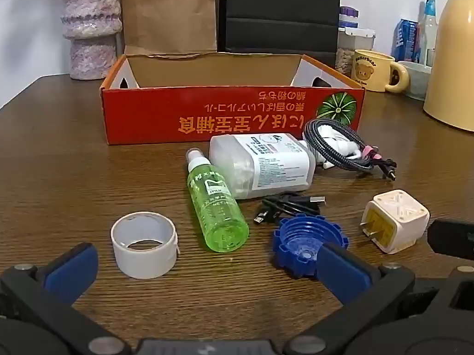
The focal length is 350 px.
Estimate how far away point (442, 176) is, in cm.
34.9
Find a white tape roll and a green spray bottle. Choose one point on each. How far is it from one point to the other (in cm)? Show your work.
White tape roll: pixel (139, 226), depth ≈ 24.3 cm
Green spray bottle: pixel (224, 226), depth ≈ 23.4 cm
Offset across the image ≈ 6.1 cm
Depth offset = 24.3 − 23.4 = 0.9 cm
Total distance = √(offset across the image² + depth offset²) = √(6.1² + 0.9²) = 6.2 cm
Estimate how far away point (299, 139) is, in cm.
42.6
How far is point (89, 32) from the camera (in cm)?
62.4
